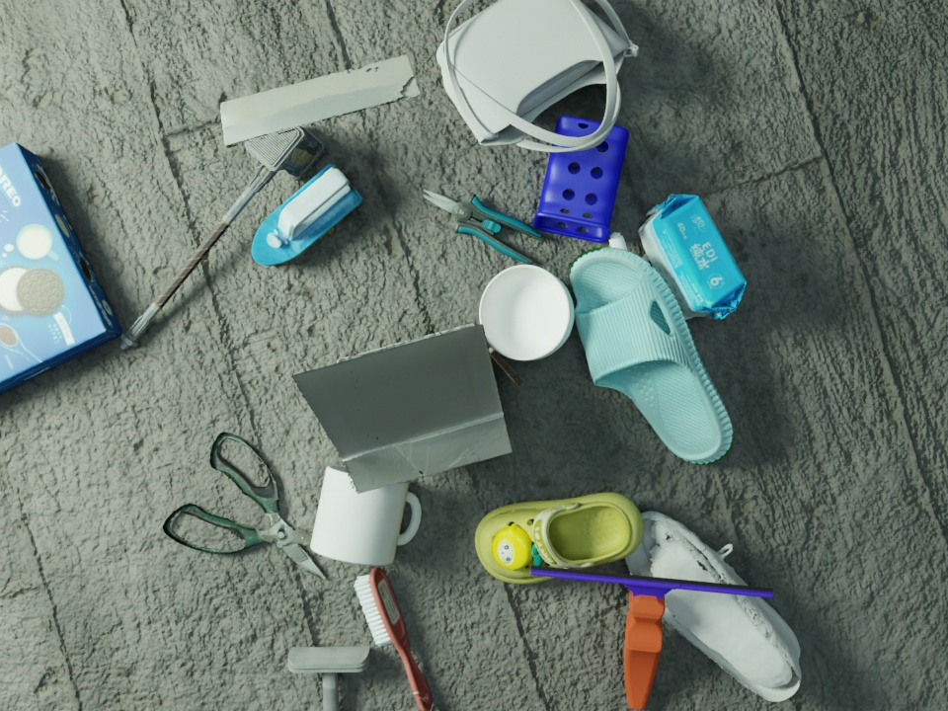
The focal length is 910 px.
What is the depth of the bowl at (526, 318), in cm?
100.9
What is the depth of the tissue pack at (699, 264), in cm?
98.8
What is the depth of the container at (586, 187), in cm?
100.6
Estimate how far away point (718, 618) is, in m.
0.965
